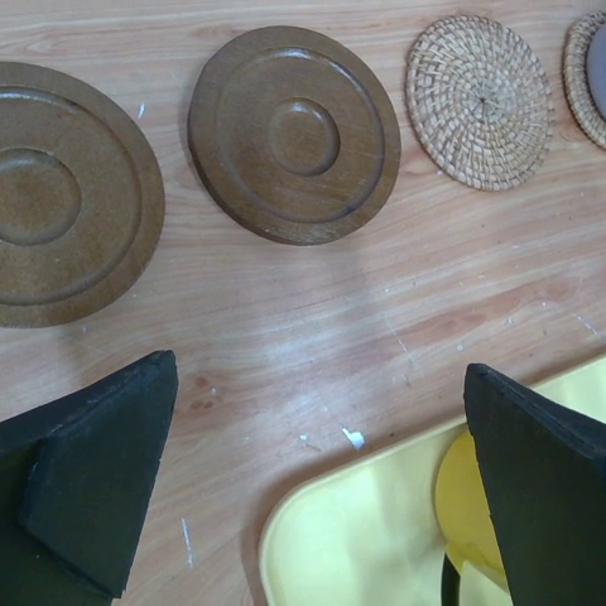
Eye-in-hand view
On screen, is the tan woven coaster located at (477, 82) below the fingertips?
no
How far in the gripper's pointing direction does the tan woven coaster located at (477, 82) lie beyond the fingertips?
21.0 cm
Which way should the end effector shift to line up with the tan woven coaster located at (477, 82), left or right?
right
